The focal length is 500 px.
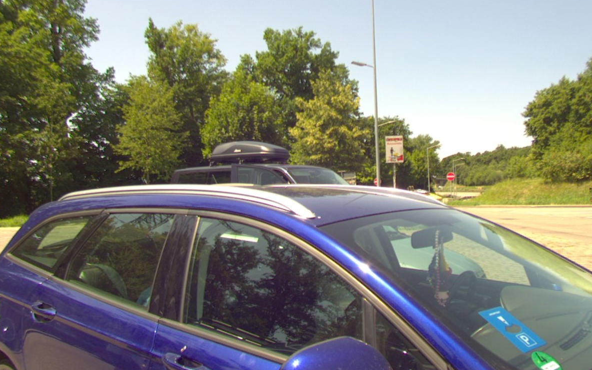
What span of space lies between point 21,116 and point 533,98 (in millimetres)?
45467

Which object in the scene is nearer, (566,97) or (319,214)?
(319,214)

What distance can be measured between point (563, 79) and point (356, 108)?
3329 cm

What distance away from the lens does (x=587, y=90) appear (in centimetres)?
4639

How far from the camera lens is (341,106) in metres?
24.4

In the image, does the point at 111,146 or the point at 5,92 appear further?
the point at 111,146

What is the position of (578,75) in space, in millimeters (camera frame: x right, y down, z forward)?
(27955, -10548, 49049)

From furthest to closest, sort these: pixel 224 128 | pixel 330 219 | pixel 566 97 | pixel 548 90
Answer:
pixel 548 90, pixel 566 97, pixel 224 128, pixel 330 219

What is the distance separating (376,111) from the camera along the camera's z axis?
2701 cm

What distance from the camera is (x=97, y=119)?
1507 inches

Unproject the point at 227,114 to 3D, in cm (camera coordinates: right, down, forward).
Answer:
(-484, -480, 3533)

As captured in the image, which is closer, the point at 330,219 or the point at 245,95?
the point at 330,219

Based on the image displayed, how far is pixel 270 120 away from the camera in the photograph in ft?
121

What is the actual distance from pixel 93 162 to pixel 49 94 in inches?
486

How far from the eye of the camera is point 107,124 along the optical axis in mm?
37298

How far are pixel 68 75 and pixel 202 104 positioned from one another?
15601mm

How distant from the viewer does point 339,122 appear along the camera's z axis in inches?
977

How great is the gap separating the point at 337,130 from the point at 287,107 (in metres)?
46.3

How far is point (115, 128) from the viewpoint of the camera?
38.8 metres

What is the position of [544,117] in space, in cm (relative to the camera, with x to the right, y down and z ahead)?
(2335, -612, 4674)

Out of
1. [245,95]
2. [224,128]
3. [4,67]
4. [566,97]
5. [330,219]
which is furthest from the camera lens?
[566,97]

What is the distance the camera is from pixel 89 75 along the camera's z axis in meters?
37.7

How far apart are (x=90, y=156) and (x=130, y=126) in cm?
852
